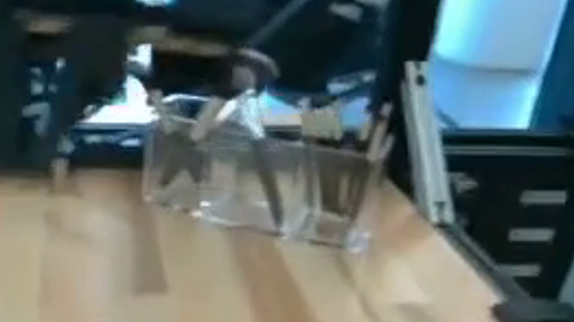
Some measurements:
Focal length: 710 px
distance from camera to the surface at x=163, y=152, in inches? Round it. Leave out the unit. 23
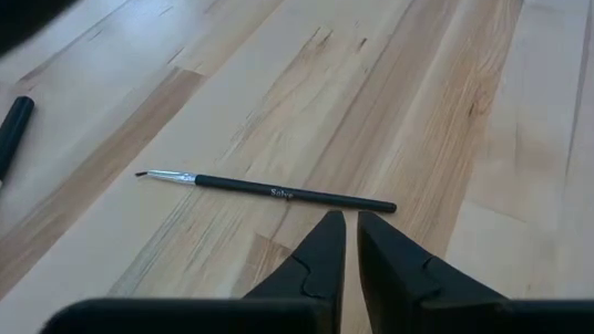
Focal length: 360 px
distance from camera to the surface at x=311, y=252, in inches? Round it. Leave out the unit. 3
